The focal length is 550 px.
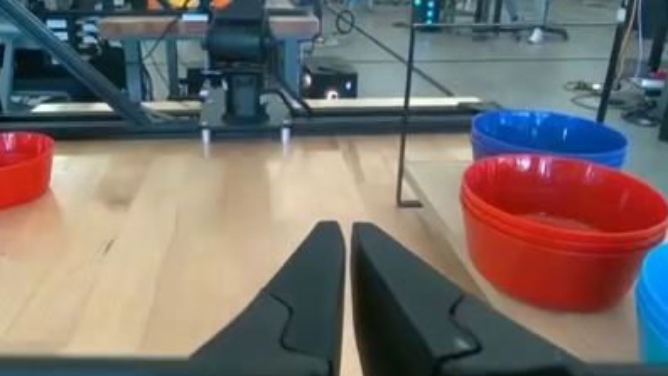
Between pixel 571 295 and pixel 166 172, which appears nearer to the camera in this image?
pixel 571 295

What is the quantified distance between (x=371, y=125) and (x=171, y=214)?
1.210 ft

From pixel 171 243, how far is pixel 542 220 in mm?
338

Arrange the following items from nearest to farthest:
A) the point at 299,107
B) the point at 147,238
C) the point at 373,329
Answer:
the point at 373,329 < the point at 147,238 < the point at 299,107

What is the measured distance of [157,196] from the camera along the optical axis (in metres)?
0.639

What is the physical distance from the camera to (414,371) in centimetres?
7.3

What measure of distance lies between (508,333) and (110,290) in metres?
0.455

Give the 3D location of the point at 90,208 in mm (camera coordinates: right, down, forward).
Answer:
(-278, 23, 611)

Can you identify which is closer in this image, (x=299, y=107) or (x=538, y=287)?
(x=538, y=287)

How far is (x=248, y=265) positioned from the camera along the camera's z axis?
499 millimetres

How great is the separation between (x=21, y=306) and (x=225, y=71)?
402mm

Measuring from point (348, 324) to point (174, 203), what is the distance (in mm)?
314

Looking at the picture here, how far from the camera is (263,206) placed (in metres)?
0.613

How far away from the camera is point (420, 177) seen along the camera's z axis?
57.0cm

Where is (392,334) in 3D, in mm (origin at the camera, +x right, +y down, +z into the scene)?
(8, 21, 81)

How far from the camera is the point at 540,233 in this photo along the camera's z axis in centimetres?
33.4

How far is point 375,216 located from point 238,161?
9.79 inches

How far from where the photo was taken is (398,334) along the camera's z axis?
78 mm

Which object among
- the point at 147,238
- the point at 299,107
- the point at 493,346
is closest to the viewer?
the point at 493,346

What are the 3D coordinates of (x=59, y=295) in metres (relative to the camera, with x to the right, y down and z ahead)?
(-0.232, 0.091, 0.454)

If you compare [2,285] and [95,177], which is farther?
[95,177]

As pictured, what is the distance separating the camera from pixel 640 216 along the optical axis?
0.371m

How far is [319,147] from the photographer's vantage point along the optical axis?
2.605ft
